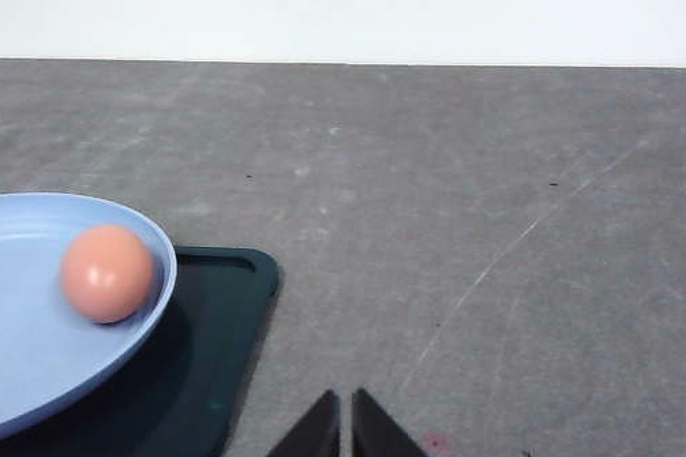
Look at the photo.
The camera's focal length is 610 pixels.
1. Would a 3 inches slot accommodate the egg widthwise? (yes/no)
yes
